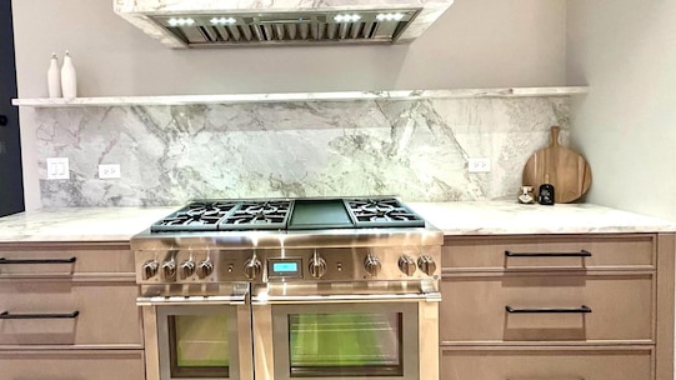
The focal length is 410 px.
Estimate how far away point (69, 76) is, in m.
2.20
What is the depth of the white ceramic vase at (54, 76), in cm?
221.5
